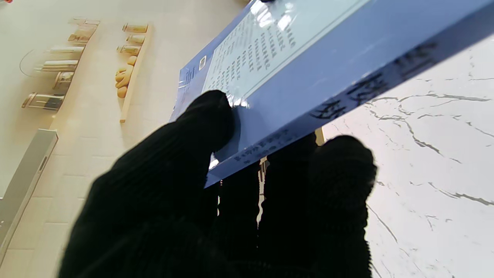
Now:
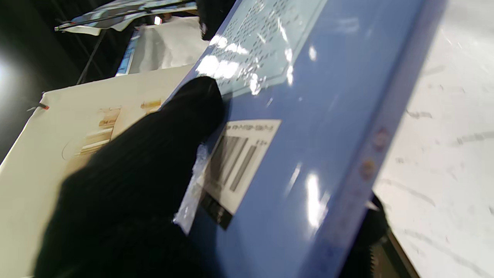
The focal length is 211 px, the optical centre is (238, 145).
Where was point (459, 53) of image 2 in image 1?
out of view
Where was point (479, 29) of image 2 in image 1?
out of view
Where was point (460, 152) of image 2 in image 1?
[453, 206]
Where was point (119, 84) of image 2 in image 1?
out of view
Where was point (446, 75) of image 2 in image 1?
[484, 111]
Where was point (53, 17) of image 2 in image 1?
out of view
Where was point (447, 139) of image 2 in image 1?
[446, 186]
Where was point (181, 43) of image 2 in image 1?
out of view
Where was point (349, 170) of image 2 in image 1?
moved
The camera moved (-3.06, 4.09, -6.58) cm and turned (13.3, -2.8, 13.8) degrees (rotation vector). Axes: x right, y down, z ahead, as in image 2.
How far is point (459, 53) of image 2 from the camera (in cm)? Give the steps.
Match in image 1: out of view, so can't triangulate
Estimated depth ≈ 21.7 cm
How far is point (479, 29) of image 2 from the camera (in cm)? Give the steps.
Match in image 1: out of view, so can't triangulate
Estimated depth ≈ 19.6 cm
